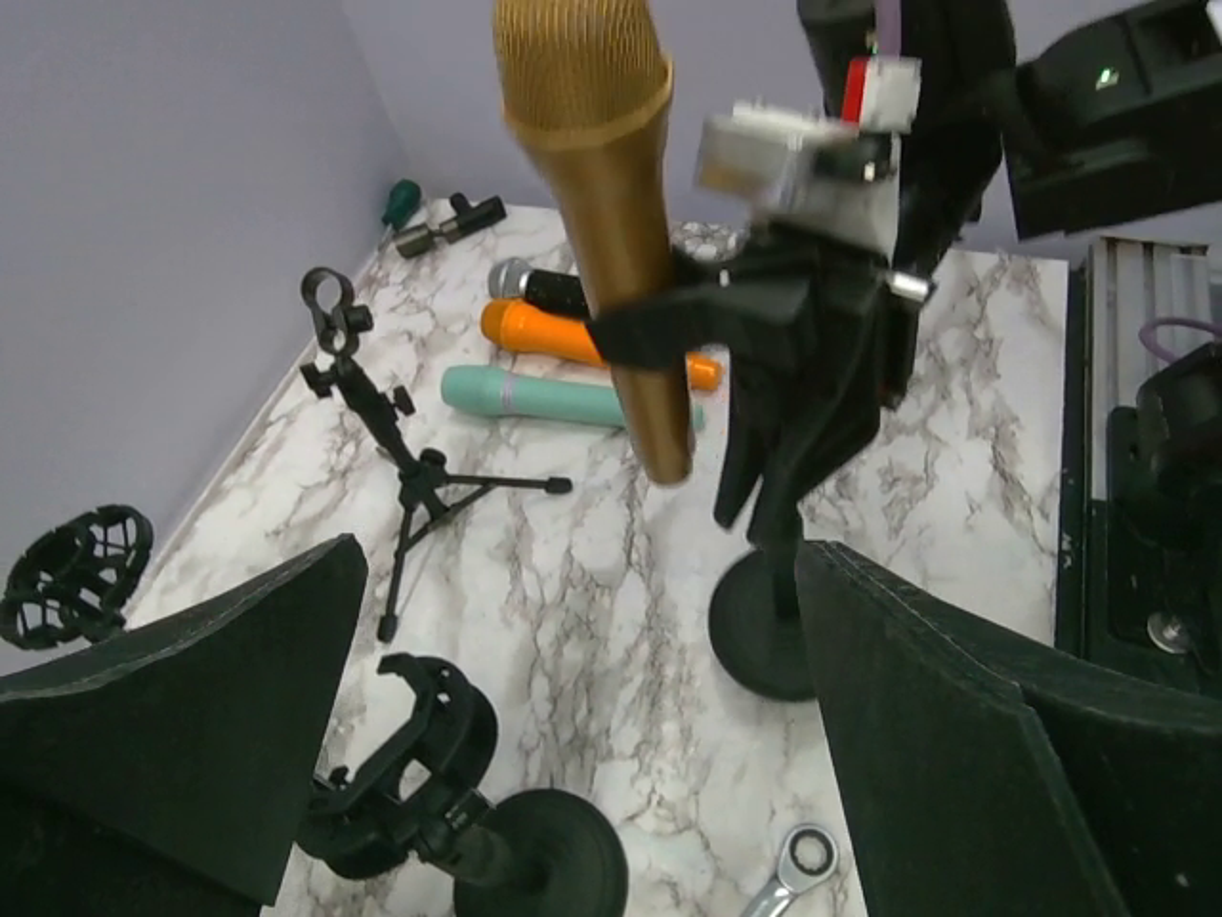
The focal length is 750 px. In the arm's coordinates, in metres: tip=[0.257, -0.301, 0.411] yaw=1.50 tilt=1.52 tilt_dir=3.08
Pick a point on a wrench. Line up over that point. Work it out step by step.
Wrench: at (808, 860)
Going straight down, the gripper lands at: (704, 875)
Error right in the picture ≈ 0.064 m
Error up in the picture ≈ 0.007 m
Picture right, in the arm's axes = (cos(yaw), sin(yaw)) = (cos(1.50), sin(1.50)) = (0.071, 0.997)
Picture up, in the arm's axes = (-sin(yaw), cos(yaw)) = (-0.997, 0.071)
Move = error right · picture right + error up · picture up = 0.064 · (0.071, 0.997) + 0.007 · (-0.997, 0.071) = (-0.002, 0.064) m
New position = tip + move = (0.257, -0.301) + (-0.002, 0.064) = (0.255, -0.237) m
Distance to move = √((-0.002)² + 0.064²) = 0.064 m
Already lined up (within 0.02 m)? 0.064 ≥ 0.02, so no
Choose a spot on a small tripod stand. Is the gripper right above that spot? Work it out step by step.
Small tripod stand: at (340, 325)
Going straight down, the gripper lands at: (704, 875)
Error right in the picture ≈ -0.196 m
Error up in the picture ≈ 0.283 m
Picture right, in the arm's axes = (cos(yaw), sin(yaw)) = (cos(1.50), sin(1.50)) = (0.071, 0.997)
Picture up, in the arm's axes = (-sin(yaw), cos(yaw)) = (-0.997, 0.071)
Move = error right · picture right + error up · picture up = -0.196 · (0.071, 0.997) + 0.283 · (-0.997, 0.071) = (-0.296, -0.175) m
New position = tip + move = (0.257, -0.301) + (-0.296, -0.175) = (-0.039, -0.476) m
Distance to move = √((-0.296)² + (-0.175)²) = 0.344 m
Lined up (within 0.02 m)? 0.344 ≥ 0.02, so no
